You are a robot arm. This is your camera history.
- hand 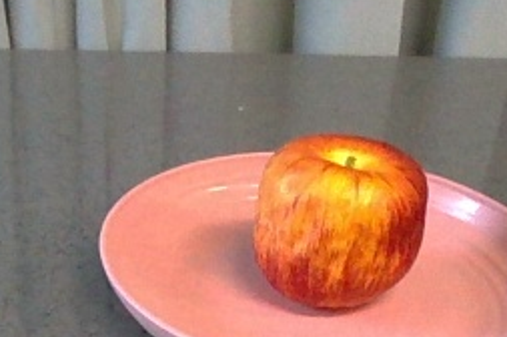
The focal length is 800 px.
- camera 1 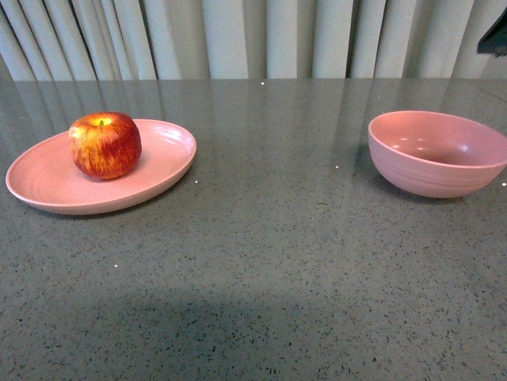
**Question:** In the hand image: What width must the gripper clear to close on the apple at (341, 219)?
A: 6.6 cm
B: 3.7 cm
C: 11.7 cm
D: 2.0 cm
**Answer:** A

